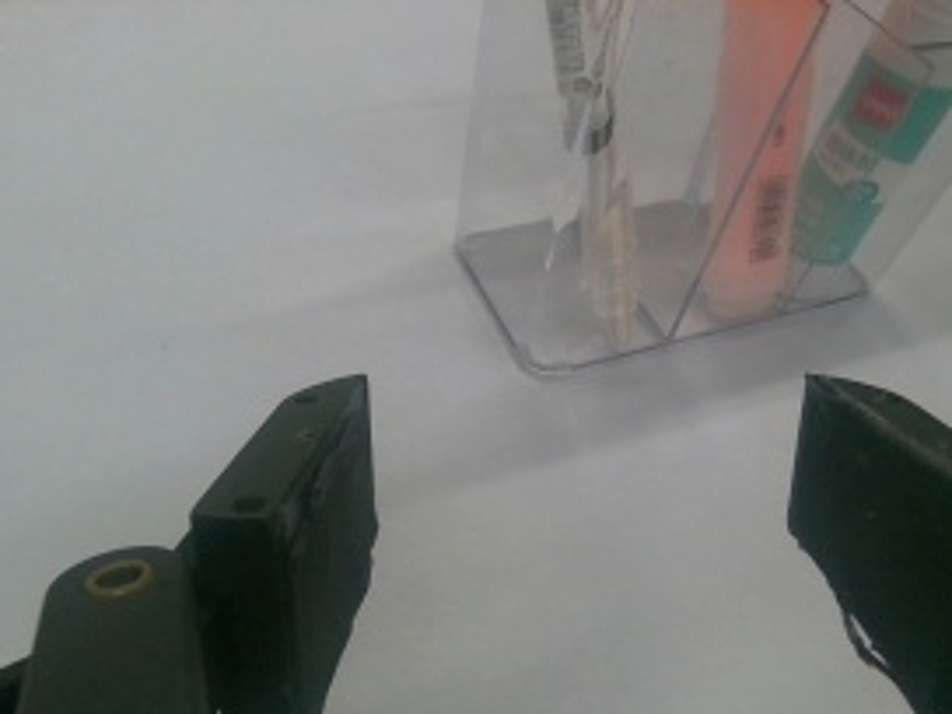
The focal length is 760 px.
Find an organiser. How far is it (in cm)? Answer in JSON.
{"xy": [722, 145], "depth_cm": 15.9}
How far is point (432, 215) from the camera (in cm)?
24.0
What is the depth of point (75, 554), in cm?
15.6
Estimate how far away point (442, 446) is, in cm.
18.6
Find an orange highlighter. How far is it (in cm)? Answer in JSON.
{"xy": [768, 75], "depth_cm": 14.8}
